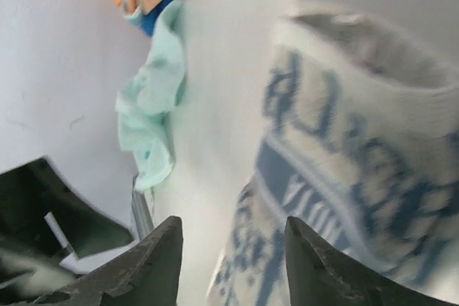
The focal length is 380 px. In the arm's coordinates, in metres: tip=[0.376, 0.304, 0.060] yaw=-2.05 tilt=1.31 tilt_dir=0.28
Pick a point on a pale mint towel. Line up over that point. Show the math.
Pale mint towel: pixel (149, 96)
Where the gripper would land: (345, 213)
Gap right in the image: about -0.340 m
Gap up in the image: about 0.084 m
Image right, in the arm's axes = (cos(yaw), sin(yaw)) = (cos(-2.05), sin(-2.05)) = (-0.461, -0.887)
Image up, in the arm's axes = (-sin(yaw), cos(yaw)) = (0.887, -0.461)
Move = gap right * image right + gap up * image up = -0.340 * (-0.461, -0.887) + 0.084 * (0.887, -0.461) = (0.231, 0.263) m
Target = tip + move = (0.376, 0.304) + (0.231, 0.263) = (0.607, 0.567) m
Length of the move = sqrt(0.231^2 + 0.263^2) = 0.350 m
Lined up already (within 0.02 m)? 0.350 >= 0.02, so no
